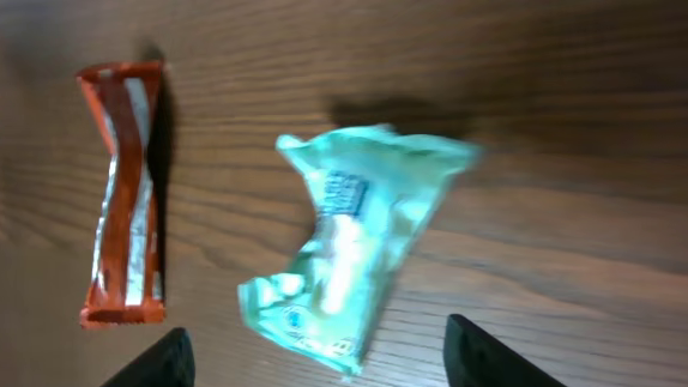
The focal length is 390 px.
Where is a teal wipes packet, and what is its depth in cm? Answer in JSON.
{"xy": [379, 173], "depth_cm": 14.9}
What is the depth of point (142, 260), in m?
0.250
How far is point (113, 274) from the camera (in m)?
0.242
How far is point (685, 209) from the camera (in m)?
0.140
